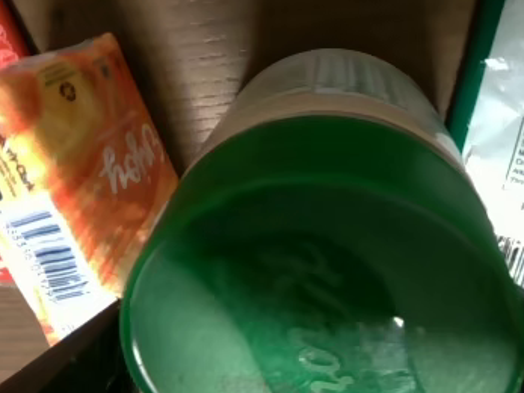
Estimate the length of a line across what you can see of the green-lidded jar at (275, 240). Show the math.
Actual size ≈ 5.1 cm
Endpoints: (150, 240), (494, 240)
Size in the image = 494 - 150 = 344 px
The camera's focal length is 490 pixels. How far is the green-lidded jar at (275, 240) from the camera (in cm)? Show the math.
Distance = focal length * actual size / size in the image = 490 * 5.1 / 344 = 7.3 cm
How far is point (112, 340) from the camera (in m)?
0.083
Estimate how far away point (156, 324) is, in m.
0.076
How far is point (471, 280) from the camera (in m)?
0.071
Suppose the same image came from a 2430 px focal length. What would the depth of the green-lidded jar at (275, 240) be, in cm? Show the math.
Distance = focal length * actual size / size in the image = 2430 * 5.1 / 344 = 36.0 cm
